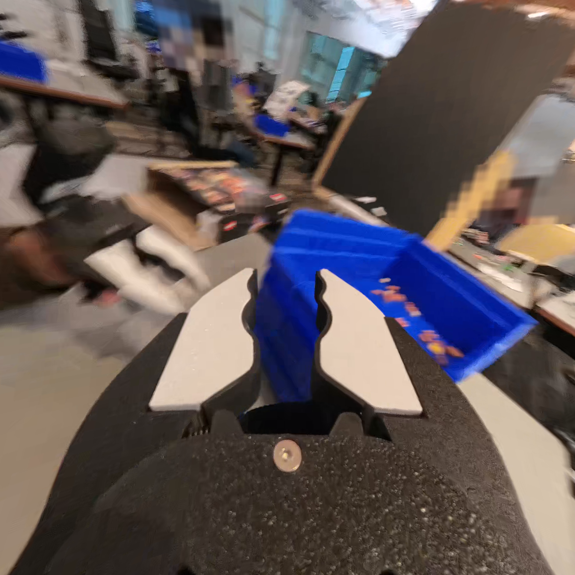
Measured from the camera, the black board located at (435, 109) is 47.5 cm away.
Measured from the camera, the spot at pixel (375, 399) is 6.5 cm away.
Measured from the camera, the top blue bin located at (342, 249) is 35.5 cm away.
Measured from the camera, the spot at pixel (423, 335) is 36.8 cm away.
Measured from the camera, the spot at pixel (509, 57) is 43.3 cm away.
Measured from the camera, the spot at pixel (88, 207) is 23.8 cm away.
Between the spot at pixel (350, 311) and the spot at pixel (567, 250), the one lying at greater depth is the spot at pixel (567, 250).
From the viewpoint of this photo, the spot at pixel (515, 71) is 42.7 cm away.
